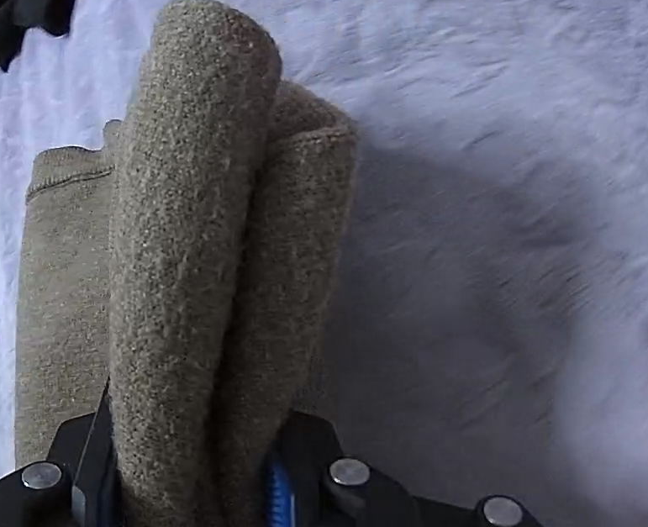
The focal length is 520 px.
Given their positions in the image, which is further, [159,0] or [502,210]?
[159,0]

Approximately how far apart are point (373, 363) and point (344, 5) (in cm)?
13.8

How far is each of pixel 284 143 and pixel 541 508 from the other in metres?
0.132

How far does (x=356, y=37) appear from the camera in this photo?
18.7 cm

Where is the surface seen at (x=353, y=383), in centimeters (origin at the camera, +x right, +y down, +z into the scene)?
(1.2, 4.6, 19.7)

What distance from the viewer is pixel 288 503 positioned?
0.078 m

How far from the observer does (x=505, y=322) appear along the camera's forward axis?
0.498 ft

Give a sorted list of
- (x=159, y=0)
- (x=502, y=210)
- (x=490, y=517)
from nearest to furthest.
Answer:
(x=490, y=517) < (x=502, y=210) < (x=159, y=0)

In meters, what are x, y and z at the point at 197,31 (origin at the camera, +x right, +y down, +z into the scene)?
(-0.020, -0.039, 0.078)

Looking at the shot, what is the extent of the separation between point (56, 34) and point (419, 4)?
0.425m

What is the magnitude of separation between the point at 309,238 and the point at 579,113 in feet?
0.311

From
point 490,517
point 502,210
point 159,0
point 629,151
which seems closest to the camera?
point 490,517

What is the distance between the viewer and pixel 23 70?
563 mm

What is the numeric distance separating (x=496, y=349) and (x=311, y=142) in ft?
0.324

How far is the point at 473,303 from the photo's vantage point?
160mm

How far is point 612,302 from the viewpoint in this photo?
127 mm

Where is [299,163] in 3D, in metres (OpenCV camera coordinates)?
(-0.004, -0.017, 0.087)

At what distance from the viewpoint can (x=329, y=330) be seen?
0.674 feet

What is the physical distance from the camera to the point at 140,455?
3.07 inches

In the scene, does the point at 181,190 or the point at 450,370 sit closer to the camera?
the point at 181,190

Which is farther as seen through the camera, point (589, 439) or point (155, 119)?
point (589, 439)

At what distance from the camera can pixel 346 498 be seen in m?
0.078

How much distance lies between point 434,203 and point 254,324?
0.098 meters
